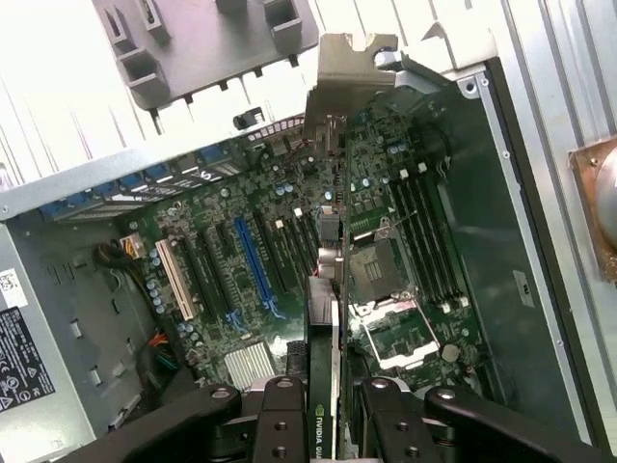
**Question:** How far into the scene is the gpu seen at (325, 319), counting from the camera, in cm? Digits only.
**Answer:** 13.6

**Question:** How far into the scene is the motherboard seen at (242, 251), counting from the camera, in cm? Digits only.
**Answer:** 39.8

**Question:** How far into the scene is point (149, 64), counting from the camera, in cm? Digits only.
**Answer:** 37.1

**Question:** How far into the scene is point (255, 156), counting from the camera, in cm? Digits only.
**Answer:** 39.0

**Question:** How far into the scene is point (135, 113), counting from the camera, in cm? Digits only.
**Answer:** 40.4

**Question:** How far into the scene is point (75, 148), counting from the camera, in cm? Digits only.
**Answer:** 40.5

